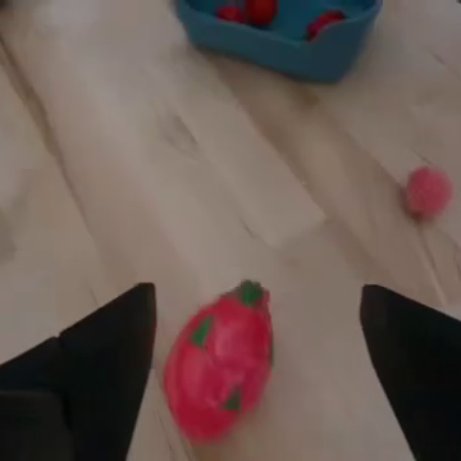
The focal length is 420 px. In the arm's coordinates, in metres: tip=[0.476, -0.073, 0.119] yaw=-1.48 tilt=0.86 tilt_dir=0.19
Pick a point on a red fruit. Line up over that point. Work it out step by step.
Red fruit: at (218, 360)
Going straight down, the gripper lands at: (270, 373)
Gap right in the image ≈ -0.022 m
Gap up in the image ≈ 0.004 m
Image right, in the arm's axes = (cos(yaw), sin(yaw)) = (cos(-1.48), sin(-1.48)) = (0.091, -0.996)
Image up, in the arm's axes = (-sin(yaw), cos(yaw)) = (0.996, 0.091)
Move = gap right · image right + gap up · image up = -0.022 · (0.091, -0.996) + 0.004 · (0.996, 0.091) = (0.002, 0.022) m
Goal = tip + move = (0.476, -0.073) + (0.002, 0.022) = (0.478, -0.051) m
Length of the move = √(0.002² + 0.022²) = 0.022 m
Lined up before moving (within 0.02 m)? 0.022 ≥ 0.02, so no
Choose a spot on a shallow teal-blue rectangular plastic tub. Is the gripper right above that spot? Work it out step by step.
Shallow teal-blue rectangular plastic tub: at (318, 59)
Going straight down, the gripper lands at: (270, 373)
Gap right in the image ≈ 0.044 m
Gap up in the image ≈ 0.200 m
Image right, in the arm's axes = (cos(yaw), sin(yaw)) = (cos(-1.48), sin(-1.48)) = (0.091, -0.996)
Image up, in the arm's axes = (-sin(yaw), cos(yaw)) = (0.996, 0.091)
Move = gap right · image right + gap up · image up = 0.044 · (0.091, -0.996) + 0.200 · (0.996, 0.091) = (0.203, -0.026) m
Goal = tip + move = (0.476, -0.073) + (0.203, -0.026) = (0.679, -0.099) m
Length of the move = √(0.203² + (-0.026)²) = 0.205 m
Lined up (within 0.02 m)? 0.205 ≥ 0.02, so no
